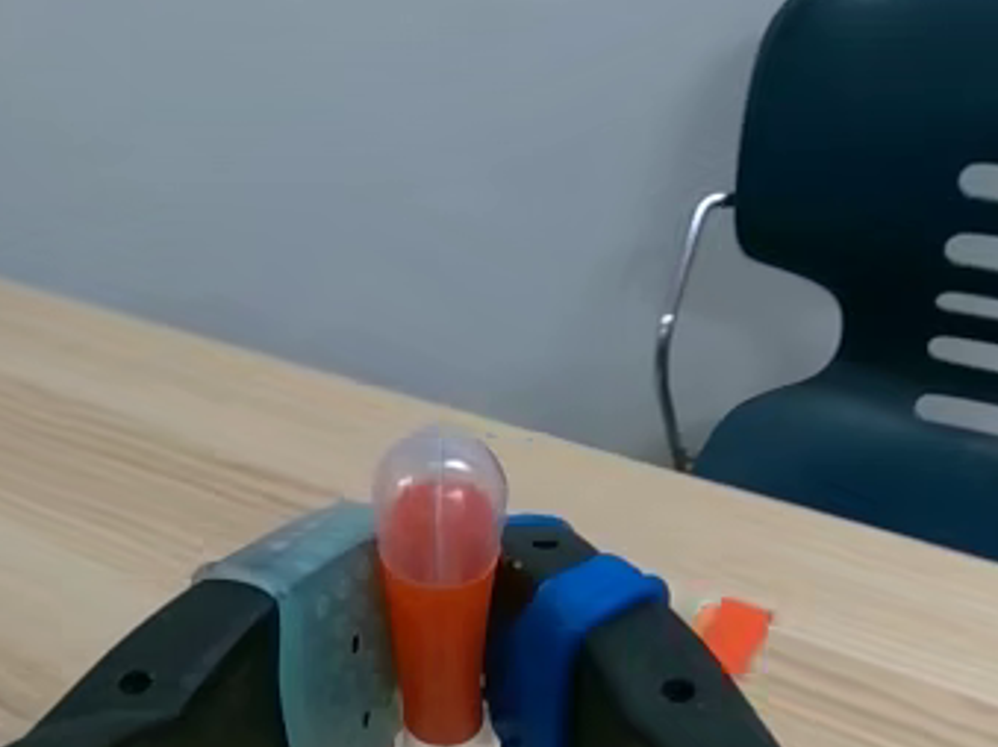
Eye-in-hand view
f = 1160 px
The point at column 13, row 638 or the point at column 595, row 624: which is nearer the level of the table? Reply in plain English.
It's the point at column 13, row 638.
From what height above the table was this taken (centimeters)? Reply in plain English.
The camera is at 27.2cm.
